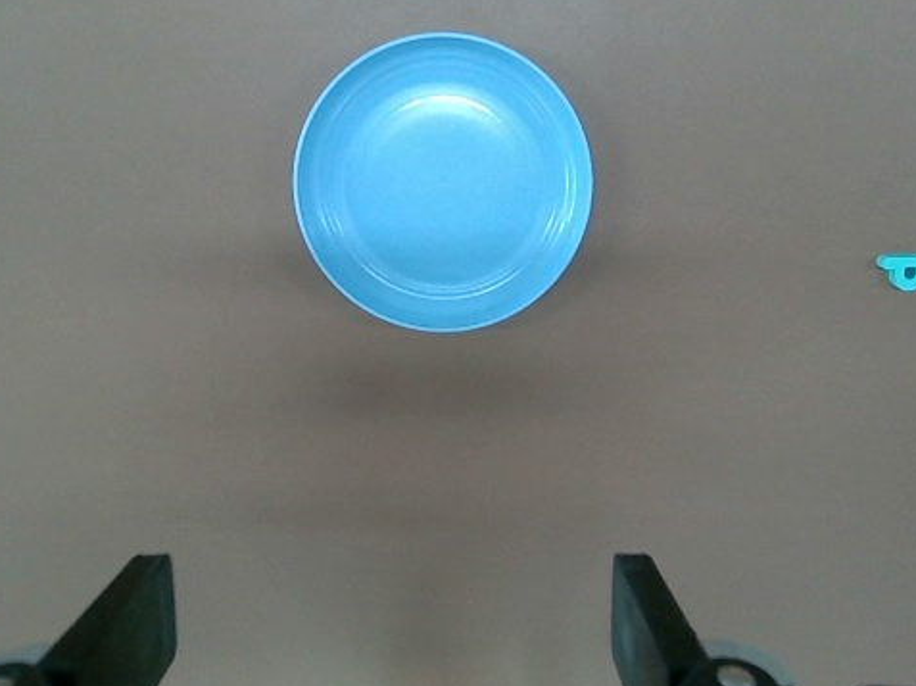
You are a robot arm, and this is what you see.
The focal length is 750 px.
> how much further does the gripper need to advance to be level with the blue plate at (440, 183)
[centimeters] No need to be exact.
36
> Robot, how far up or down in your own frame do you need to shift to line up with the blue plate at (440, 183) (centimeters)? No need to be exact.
up: 10
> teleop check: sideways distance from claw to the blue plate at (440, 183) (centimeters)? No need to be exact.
right: 1
